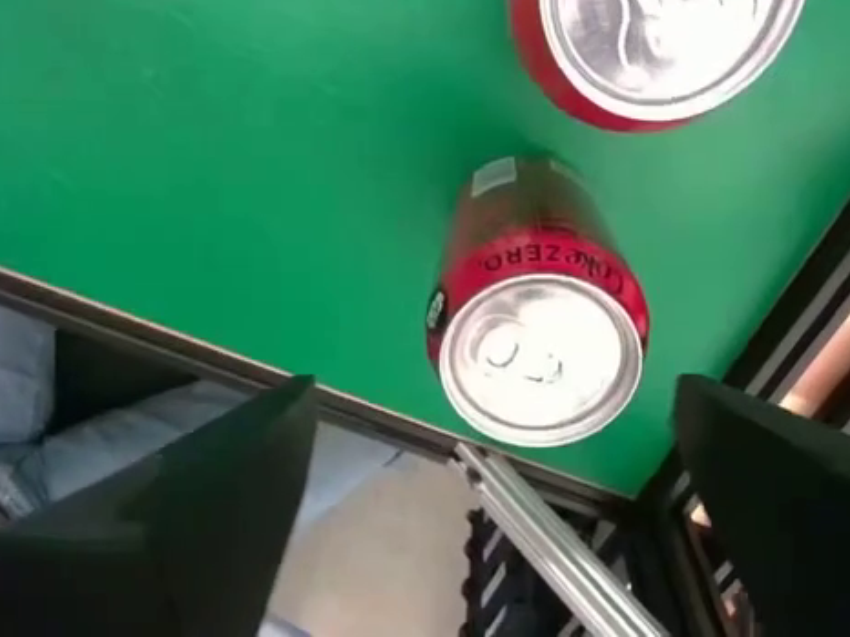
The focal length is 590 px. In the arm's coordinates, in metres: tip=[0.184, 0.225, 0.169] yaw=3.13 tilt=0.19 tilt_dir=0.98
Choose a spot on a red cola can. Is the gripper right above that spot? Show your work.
Red cola can: pixel (539, 316)
Spot straight below the gripper: (512, 269)
Gap right in the picture ≈ 0.007 m
Gap up in the picture ≈ -0.011 m
Picture right, in the arm's axes = (cos(yaw), sin(yaw)) = (cos(3.13), sin(3.13)) = (-1.000, 0.012)
Picture up, in the arm's axes = (-sin(yaw), cos(yaw)) = (-0.012, -1.000)
Move = gap right · picture right + gap up · picture up = 0.007 · (-1.000, 0.012) + (-0.011) · (-0.012, -1.000) = (-0.007, 0.011) m
Target = tip + move = (0.184, 0.225) + (-0.007, 0.011) = (0.177, 0.236) m
Distance to move = √((-0.007)² + 0.011²) = 0.013 m
Lined up (within 0.02 m)? 0.013 < 0.02, so yes
